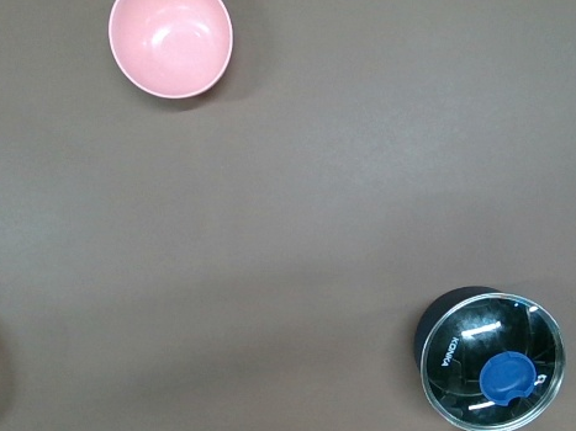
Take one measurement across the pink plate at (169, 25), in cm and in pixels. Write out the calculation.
Physical size ≈ 13.4 cm
Edges: (109, 38), (232, 38)
Apparent size = 232 − 109 = 123 px
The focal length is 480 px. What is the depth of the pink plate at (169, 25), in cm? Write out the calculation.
Distance = focal length × physical size ÷ apparent size = 480 × 13.4 ÷ 123 = 52.3 cm
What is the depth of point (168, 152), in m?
0.590
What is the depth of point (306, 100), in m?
0.584
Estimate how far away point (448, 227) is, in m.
0.612
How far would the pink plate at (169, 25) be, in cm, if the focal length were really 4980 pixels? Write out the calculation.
Distance = focal length × physical size ÷ apparent size = 4980 × 13.4 ÷ 123 = 542.5 cm
